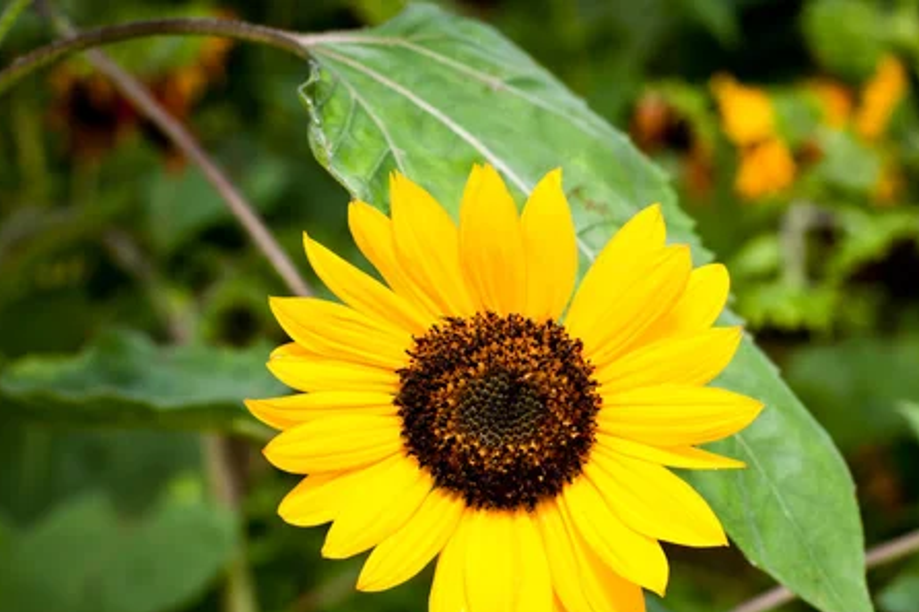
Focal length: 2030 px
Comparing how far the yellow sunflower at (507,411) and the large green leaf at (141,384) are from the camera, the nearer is the yellow sunflower.
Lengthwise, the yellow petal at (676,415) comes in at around 3.2 centimeters.
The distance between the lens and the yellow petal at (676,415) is 39.9 centimeters.
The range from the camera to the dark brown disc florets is 43.2 centimeters.
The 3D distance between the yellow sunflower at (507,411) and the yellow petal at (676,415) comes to 4.8 centimeters.
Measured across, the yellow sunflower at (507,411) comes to 10.2 centimeters.
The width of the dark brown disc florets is 4.0 centimeters.
